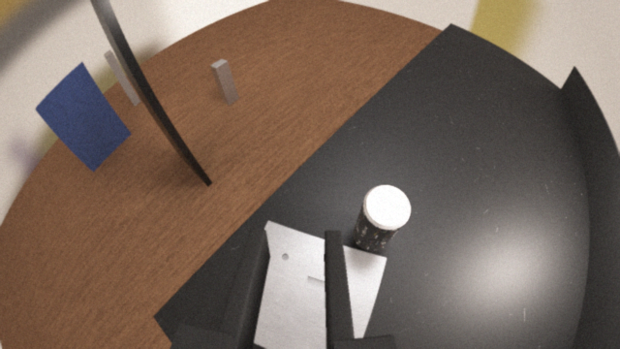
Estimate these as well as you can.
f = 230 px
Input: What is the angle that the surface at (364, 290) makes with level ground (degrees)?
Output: 0
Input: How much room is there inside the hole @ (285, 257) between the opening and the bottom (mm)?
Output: 7
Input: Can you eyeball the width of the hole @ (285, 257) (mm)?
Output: 12
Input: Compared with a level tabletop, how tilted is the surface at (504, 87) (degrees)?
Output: 0
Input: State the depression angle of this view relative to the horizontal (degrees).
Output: 57
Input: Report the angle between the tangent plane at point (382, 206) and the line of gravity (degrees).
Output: 90
